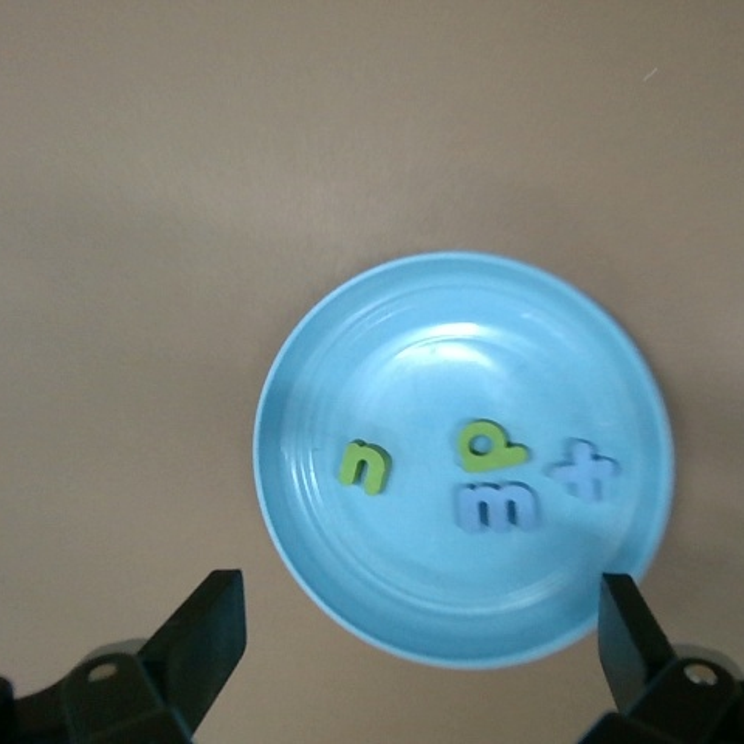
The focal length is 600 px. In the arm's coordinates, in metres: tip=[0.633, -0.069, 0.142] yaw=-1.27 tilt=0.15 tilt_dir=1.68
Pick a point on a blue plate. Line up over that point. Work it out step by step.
Blue plate: at (462, 434)
Spot straight below the gripper: (478, 489)
Offset right in the image ≈ -0.006 m
Offset up in the image ≈ 0.027 m
Image right, in the arm's axes = (cos(yaw), sin(yaw)) = (cos(-1.27), sin(-1.27)) = (0.296, -0.955)
Image up, in the arm's axes = (-sin(yaw), cos(yaw)) = (0.955, 0.296)
Move = offset right × image right + offset up × image up = -0.006 × (0.296, -0.955) + 0.027 × (0.955, 0.296) = (0.024, 0.014) m
New position = tip + move = (0.633, -0.069) + (0.024, 0.014) = (0.657, -0.055) m
Length of the move = √(0.024² + 0.014²) = 0.028 m
Already lined up (within 0.02 m)? 0.028 ≥ 0.02, so no
